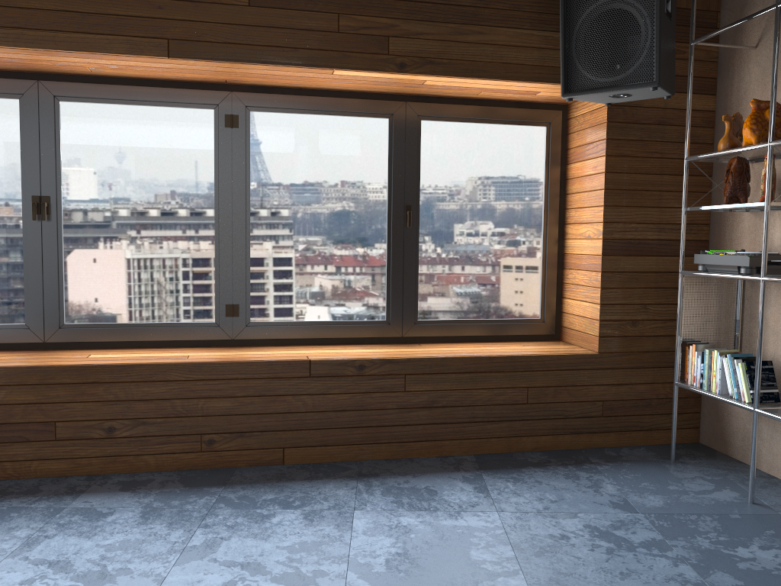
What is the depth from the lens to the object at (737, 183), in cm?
327.0
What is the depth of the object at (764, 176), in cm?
307.4
